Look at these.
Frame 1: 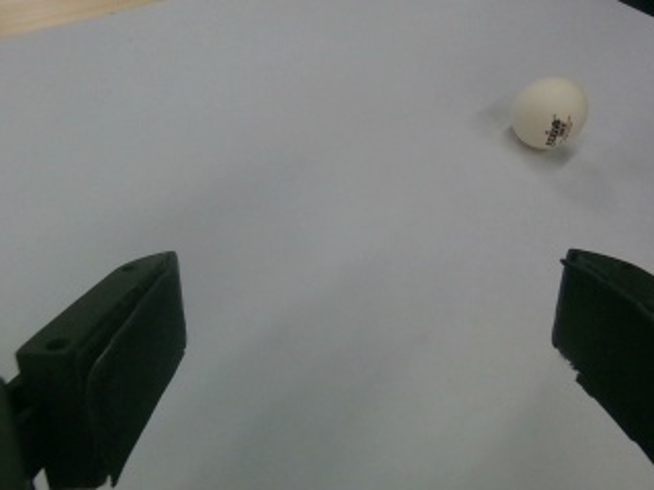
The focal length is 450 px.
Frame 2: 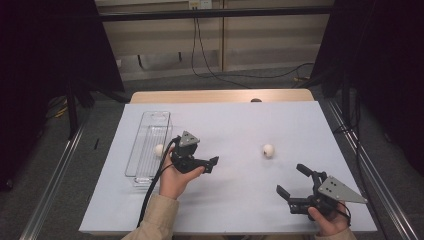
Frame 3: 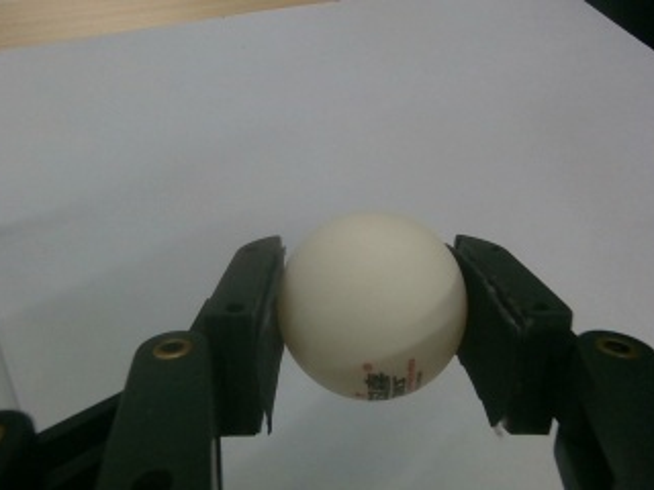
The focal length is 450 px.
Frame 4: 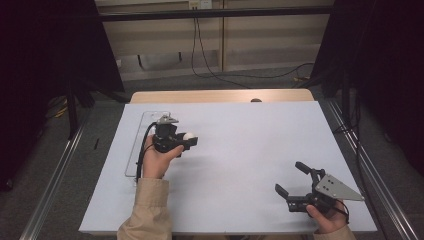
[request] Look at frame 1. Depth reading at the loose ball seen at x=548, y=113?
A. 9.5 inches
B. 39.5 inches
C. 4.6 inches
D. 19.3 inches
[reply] A. 9.5 inches
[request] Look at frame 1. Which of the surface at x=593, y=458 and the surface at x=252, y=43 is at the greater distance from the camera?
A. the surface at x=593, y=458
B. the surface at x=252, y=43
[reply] B. the surface at x=252, y=43
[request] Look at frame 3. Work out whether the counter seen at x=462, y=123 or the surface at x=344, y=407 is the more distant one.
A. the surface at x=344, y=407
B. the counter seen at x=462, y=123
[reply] B. the counter seen at x=462, y=123
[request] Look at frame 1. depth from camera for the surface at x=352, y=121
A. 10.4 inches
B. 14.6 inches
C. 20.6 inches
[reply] A. 10.4 inches
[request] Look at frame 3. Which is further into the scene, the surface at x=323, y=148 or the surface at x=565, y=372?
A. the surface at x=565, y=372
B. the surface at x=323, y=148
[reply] B. the surface at x=323, y=148
